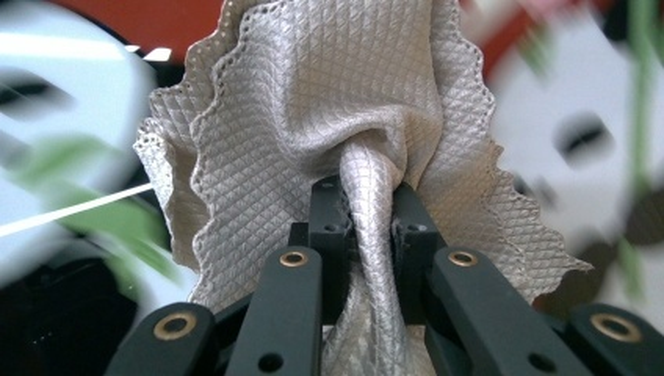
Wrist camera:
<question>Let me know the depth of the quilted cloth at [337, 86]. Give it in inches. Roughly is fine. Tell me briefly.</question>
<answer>Measured from the camera, the quilted cloth at [337, 86] is 4 in away.</answer>
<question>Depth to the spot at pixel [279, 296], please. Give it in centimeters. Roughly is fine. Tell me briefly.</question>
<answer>Along the camera's viewing axis, the spot at pixel [279, 296] is 6 cm out.</answer>
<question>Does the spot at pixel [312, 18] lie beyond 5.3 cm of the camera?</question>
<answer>Yep.</answer>
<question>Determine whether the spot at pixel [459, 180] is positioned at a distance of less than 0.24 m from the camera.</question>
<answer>Yep.</answer>
